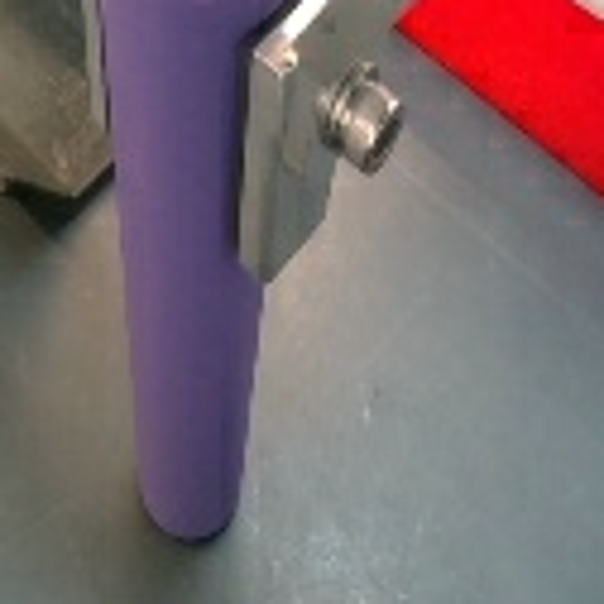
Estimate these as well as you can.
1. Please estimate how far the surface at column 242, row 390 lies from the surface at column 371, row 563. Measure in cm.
7.5
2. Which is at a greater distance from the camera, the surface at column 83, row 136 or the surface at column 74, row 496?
surface at column 83, row 136
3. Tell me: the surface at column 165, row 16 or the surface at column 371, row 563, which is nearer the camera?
surface at column 165, row 16
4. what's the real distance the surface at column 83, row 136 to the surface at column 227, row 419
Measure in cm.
13.4
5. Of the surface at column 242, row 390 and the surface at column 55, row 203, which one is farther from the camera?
surface at column 55, row 203
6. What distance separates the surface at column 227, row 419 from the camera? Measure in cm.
18.9
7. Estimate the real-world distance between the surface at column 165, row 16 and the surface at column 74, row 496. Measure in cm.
14.9
